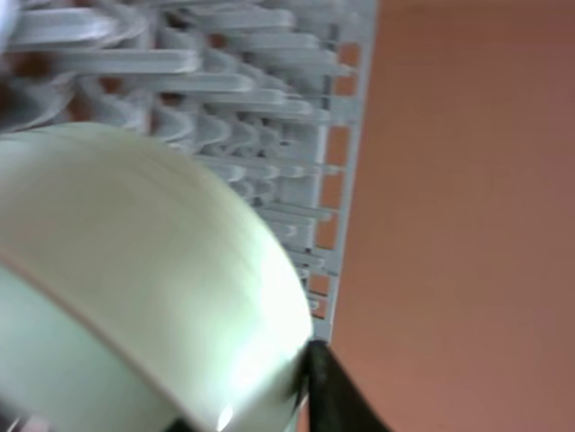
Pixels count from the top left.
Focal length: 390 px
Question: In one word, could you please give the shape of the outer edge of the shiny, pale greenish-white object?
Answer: Curved

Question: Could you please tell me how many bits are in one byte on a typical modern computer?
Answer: There are eight bits in one byte.

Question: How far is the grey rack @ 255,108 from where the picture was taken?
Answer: 14.8 inches or so.

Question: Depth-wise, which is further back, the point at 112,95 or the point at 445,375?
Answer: The point at 445,375, by depth.

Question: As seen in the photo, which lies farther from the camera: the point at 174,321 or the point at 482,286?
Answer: That's the point at 482,286.

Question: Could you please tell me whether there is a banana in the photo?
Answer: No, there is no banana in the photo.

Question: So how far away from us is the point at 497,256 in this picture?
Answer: Somewhere near 20.1 inches.

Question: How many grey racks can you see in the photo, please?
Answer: There is one grey rack.

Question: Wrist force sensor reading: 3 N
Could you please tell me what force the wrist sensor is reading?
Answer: The wrist sensor is reading a force of 3 N.

